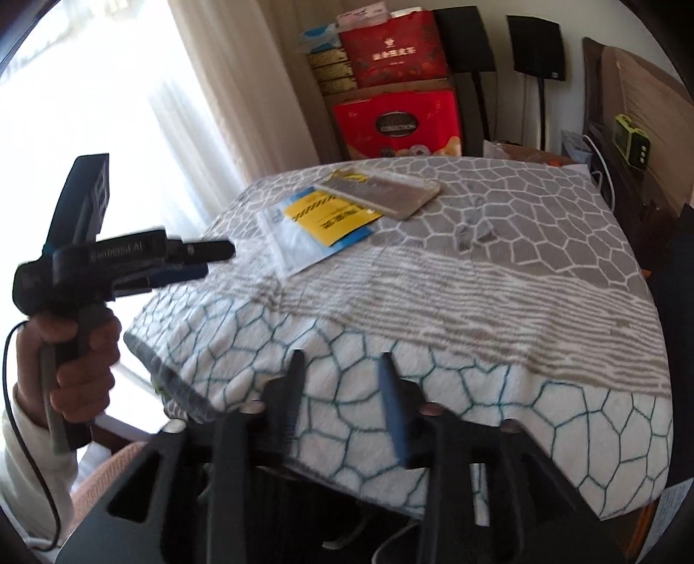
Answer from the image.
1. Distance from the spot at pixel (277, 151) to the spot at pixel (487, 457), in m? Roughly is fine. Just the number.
0.72
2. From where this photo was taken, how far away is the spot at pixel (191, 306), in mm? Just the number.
272
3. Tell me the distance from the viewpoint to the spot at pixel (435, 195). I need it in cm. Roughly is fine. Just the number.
28
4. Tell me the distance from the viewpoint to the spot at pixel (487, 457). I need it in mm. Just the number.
61
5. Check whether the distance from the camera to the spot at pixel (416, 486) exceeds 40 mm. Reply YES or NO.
YES.
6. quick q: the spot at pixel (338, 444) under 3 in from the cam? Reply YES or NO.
NO.
